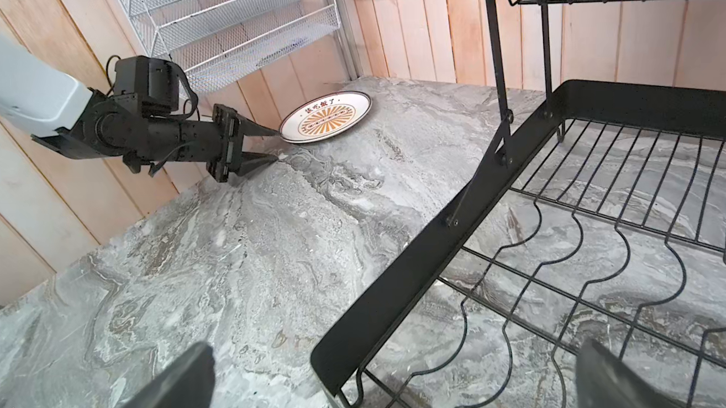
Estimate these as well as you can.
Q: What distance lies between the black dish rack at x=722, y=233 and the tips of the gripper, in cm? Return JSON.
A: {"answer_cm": 35.1}
